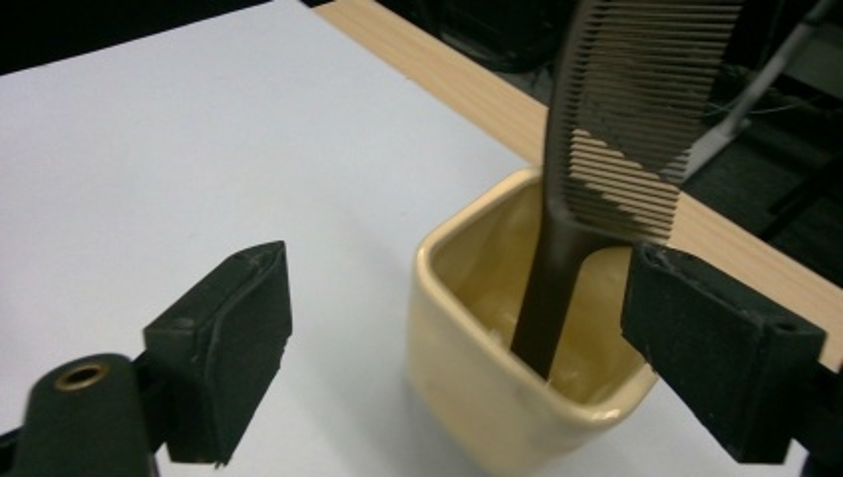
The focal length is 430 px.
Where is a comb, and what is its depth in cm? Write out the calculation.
Pixel: (643, 50)
Endpoints: (546, 159), (677, 200)
Size in the image = √((677 - 546)² + (200 - 159)²) = 137 px
Physical size ≈ 4.6 cm
Distance from the camera = focal length · physical size / size in the image = 430 · 4.6 / 137 = 14.4 cm
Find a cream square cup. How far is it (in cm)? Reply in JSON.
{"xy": [519, 420], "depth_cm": 13.7}
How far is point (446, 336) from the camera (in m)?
0.145
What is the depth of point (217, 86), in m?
0.373
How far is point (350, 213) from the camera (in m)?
0.296
